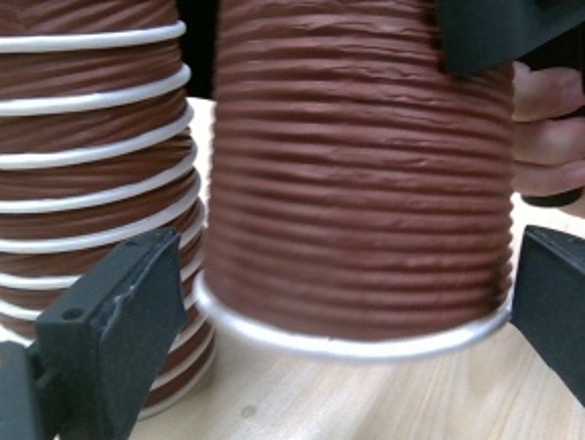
Q: Which is at a greater distance from the camera, pixel 7,254 or pixel 555,325?
A: pixel 7,254
Q: How far is it from pixel 278,1 over to pixel 90,183? Round it.
A: about 8 centimeters
Q: Which of the two, pixel 278,1 or pixel 90,183, is further from the camera?
A: pixel 90,183
Q: Find the distance between pixel 132,327 and pixel 555,325. Round it.
A: about 8 centimeters
Q: What is the direct line distance between pixel 373,92 and pixel 7,254? Round it.
A: about 13 centimeters
